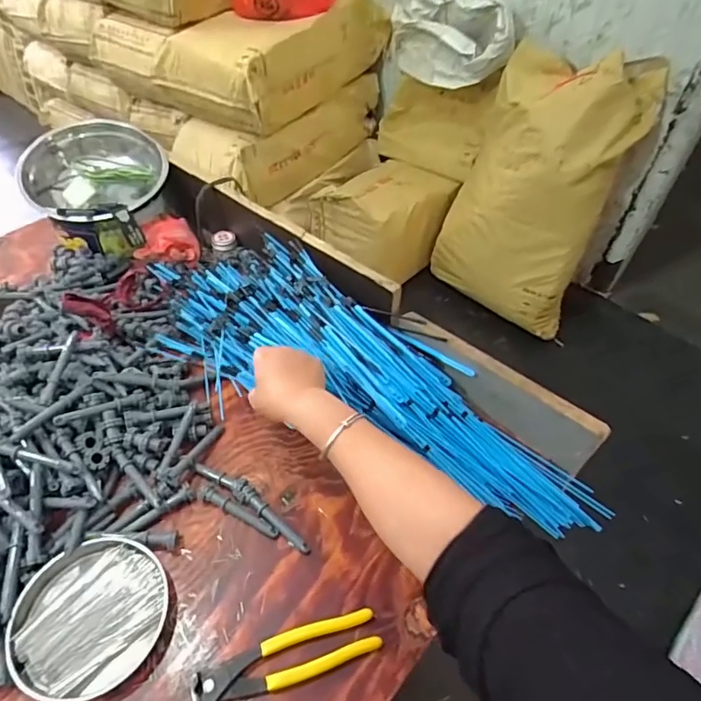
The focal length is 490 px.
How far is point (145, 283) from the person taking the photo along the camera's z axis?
734 mm

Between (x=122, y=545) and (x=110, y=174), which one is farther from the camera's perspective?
(x=110, y=174)

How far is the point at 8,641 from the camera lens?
43.2 cm

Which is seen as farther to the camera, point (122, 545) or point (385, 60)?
point (385, 60)

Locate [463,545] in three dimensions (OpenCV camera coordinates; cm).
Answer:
(8.4, 14.6, 36.8)

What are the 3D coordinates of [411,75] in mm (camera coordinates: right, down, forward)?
(214, -963, 1729)

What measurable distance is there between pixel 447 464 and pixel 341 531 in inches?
5.48

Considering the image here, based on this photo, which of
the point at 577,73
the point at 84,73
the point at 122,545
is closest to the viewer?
the point at 122,545

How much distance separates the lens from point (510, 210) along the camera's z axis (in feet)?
4.970

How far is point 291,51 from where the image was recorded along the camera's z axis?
1538 mm

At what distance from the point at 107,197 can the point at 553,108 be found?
1.204 m

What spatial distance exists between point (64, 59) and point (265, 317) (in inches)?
84.85

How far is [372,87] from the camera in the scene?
193.6cm

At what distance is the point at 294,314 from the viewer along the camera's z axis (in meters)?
0.633

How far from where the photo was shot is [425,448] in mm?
553

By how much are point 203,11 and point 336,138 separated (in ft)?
1.949

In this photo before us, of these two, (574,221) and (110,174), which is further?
(574,221)

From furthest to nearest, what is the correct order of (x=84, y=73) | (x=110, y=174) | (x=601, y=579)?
(x=84, y=73)
(x=601, y=579)
(x=110, y=174)

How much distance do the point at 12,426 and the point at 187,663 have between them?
303mm

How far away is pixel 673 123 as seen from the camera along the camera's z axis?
4.701 ft

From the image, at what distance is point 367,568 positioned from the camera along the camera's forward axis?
50.8 cm

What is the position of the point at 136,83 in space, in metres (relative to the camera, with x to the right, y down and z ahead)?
(-0.757, -0.943, 1.746)

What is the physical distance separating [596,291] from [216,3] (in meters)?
1.676
